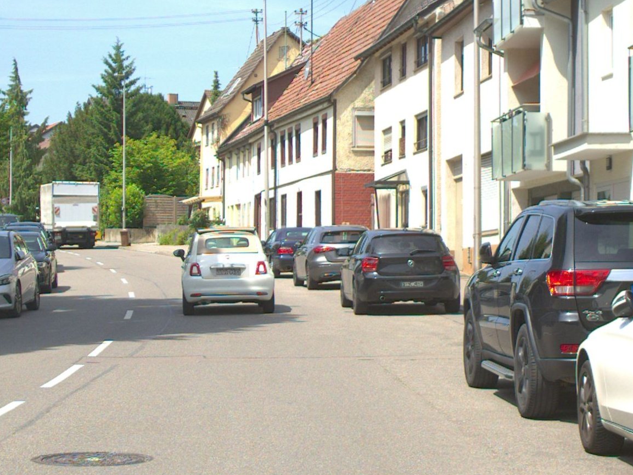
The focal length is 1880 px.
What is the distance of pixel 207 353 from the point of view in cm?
2382

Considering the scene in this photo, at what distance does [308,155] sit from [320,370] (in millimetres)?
47511

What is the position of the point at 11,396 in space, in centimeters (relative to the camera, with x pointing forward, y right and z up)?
(1769, -289, -149)

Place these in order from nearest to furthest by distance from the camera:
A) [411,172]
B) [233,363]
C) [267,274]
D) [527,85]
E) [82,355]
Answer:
[233,363] → [82,355] → [267,274] → [527,85] → [411,172]

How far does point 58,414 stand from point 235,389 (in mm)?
3110

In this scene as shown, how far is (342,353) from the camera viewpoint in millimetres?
23645

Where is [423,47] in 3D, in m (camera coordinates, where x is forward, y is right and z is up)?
(55.06, 3.11, 5.50)

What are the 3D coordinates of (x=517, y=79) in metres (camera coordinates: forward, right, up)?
(42.30, 4.50, 3.50)

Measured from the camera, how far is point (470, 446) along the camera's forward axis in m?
13.8

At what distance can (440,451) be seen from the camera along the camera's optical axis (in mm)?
13414

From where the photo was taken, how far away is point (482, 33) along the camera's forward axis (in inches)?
1828

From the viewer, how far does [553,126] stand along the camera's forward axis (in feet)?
119

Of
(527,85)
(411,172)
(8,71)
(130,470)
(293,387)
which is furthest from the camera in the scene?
(8,71)

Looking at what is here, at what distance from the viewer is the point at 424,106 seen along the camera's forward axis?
55.0m

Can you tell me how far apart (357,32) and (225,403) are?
59940mm

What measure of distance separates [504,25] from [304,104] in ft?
112

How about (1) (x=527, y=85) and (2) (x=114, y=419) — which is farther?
(1) (x=527, y=85)

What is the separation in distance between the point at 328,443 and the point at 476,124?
34128 mm

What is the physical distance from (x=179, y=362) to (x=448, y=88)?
1176 inches

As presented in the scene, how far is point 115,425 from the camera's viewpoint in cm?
1498

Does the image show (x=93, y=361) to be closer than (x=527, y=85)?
Yes

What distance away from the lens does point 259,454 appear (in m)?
13.2

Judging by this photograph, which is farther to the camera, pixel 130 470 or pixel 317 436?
pixel 317 436
